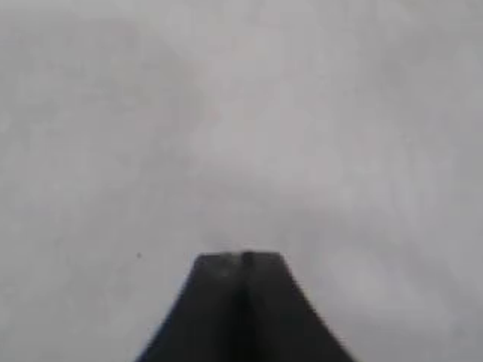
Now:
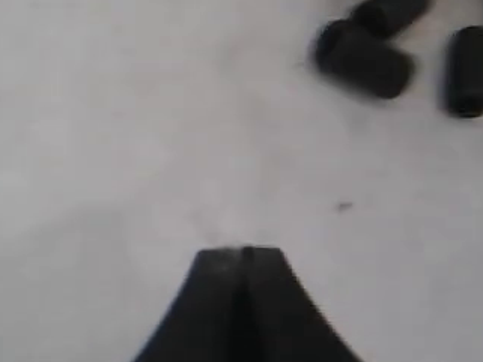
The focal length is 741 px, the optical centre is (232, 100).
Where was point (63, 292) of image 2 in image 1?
[379, 134]
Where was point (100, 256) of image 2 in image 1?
[412, 100]
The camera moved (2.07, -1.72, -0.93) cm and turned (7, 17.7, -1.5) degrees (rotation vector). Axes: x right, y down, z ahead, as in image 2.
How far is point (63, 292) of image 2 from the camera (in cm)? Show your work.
Match in image 1: (379, 134)
Lens distortion: small
Corrected for the turn = (379, 134) rotated by (-7, -17.7, 1.5) degrees = (146, 226)
Shift in x = 146 - 63 = 83 px
Pixels from centre = 146 - 232 = -86 px
Depth = (focal length * move right - pixels from centre * move ahead) / shift = (741 * 2.07 - (-86) * (-0.93)) / 83 = (1533.87 - 79.98) / 83 = 1453.89 / 83 = 17.5 cm
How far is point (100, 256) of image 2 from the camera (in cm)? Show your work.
Match in image 1: (412, 100)
Lens distortion: small
Corrected for the turn = (412, 100) rotated by (-7, -17.7, 1.5) degrees = (179, 192)
Shift in x = 179 - 100 = 79 px
Pixels from centre = 179 - 232 = -53 px
Depth = (focal length * move right - pixels from centre * move ahead) / shift = (741 * 2.07 - (-53) * (-0.93)) / 79 = (1533.87 - 49.29) / 79 = 1484.58 / 79 = 18.8 cm
